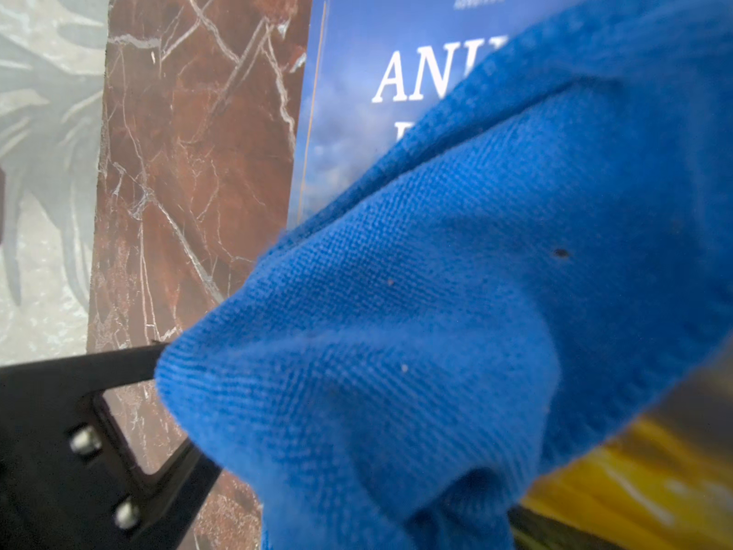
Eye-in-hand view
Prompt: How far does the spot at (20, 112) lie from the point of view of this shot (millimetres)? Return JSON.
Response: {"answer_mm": 274}

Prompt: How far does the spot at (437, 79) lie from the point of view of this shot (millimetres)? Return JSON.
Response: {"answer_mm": 91}

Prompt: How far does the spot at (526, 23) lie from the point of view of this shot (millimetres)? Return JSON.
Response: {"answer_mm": 77}

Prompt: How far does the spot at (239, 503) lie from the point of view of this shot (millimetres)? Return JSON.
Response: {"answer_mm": 169}

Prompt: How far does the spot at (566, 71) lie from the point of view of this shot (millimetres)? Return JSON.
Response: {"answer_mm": 69}

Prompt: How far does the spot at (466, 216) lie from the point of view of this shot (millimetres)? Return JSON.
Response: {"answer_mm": 77}

